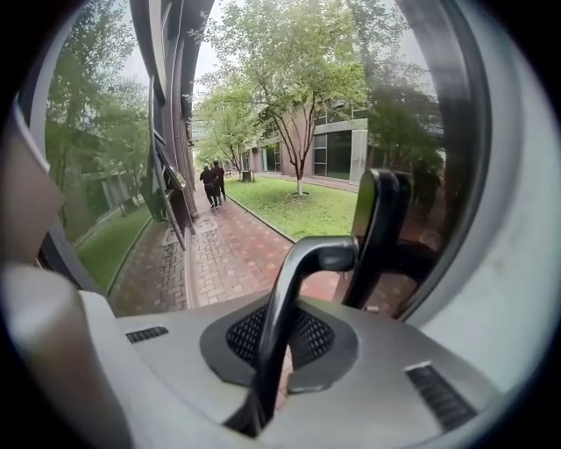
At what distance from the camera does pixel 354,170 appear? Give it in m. 5.50
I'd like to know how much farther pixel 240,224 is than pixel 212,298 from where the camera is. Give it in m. 1.53
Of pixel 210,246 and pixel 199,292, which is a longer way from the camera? pixel 210,246
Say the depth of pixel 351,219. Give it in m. 2.59
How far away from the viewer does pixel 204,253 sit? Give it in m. 1.86
